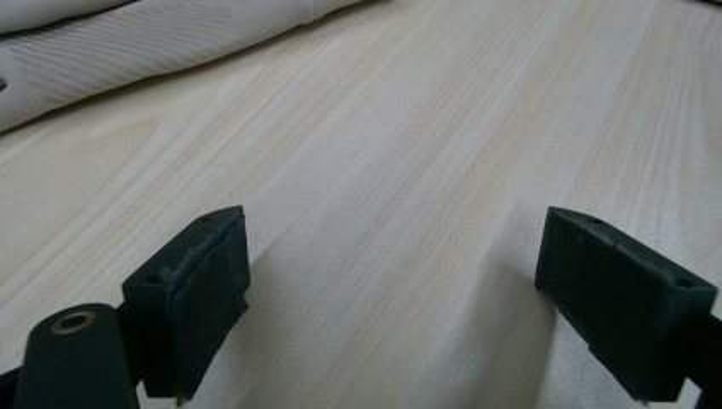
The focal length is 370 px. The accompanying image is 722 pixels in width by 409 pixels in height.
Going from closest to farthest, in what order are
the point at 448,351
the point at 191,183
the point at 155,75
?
the point at 448,351 < the point at 191,183 < the point at 155,75

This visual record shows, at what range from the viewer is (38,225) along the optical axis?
111mm

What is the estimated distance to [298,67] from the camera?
143mm

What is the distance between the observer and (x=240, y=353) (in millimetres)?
97

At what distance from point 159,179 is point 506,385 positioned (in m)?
0.119

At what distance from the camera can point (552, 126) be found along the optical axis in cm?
13.1

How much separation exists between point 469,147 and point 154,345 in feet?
0.349

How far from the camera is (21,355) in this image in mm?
87

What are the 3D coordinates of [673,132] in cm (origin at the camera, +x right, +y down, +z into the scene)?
(11.1, -2.6, 13.0)

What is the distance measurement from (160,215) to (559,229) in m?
0.111

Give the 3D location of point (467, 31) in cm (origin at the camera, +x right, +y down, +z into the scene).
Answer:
(4.4, -7.2, 15.4)

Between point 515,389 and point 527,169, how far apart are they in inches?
2.67

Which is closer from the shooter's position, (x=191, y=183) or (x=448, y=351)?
(x=448, y=351)

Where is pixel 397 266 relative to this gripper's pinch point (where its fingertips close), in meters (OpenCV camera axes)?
(0.001, 0.011, -0.006)

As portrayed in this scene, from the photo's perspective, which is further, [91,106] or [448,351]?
[91,106]

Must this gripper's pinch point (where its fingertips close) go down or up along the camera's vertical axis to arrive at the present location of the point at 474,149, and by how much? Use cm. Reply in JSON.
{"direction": "up", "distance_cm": 2.7}

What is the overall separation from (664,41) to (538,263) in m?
0.124

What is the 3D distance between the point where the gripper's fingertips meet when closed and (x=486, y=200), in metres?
0.032

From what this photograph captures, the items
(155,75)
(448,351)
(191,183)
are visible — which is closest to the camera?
(448,351)

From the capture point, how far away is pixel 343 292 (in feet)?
0.342

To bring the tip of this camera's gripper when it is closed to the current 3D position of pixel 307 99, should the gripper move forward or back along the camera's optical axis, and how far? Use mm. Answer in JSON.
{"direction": "forward", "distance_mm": 22}

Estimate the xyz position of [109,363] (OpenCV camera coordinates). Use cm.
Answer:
(-3.4, 2.1, 4.9)

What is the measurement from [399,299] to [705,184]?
10.9cm

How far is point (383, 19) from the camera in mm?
157

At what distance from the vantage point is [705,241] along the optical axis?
0.112 metres

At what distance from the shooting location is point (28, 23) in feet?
0.409

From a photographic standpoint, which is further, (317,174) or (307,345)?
(317,174)
